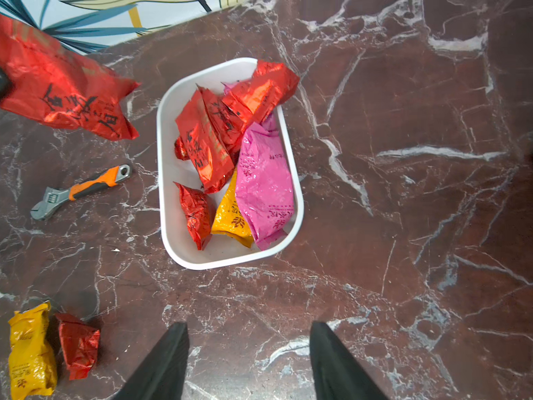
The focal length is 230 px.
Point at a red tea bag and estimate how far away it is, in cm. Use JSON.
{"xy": [60, 95], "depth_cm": 15.4}
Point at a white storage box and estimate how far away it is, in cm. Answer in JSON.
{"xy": [167, 213], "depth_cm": 27.5}
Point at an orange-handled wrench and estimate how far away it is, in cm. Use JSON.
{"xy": [81, 190], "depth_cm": 38.7}
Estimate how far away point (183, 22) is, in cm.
47.9
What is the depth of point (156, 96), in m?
0.420
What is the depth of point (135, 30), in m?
0.495
